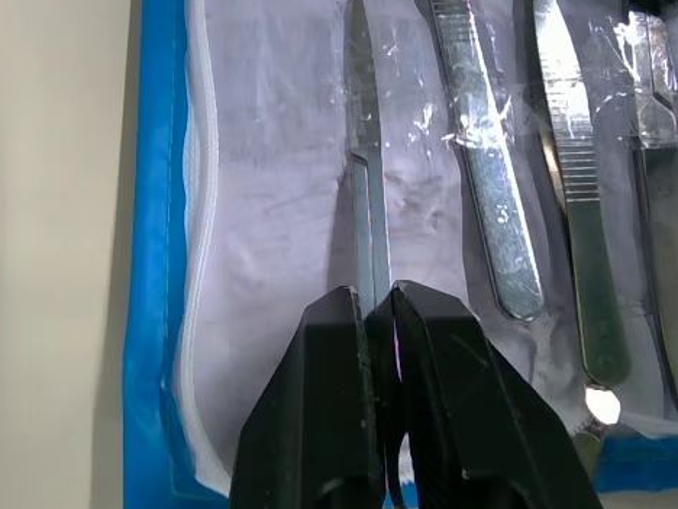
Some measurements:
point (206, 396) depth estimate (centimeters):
10.9
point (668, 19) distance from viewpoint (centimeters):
13.5
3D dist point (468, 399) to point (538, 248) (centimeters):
6.4
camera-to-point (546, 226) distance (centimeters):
12.3
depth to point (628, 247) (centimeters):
12.3
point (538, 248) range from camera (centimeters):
12.2
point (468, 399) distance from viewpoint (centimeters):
6.6
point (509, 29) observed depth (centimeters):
13.2
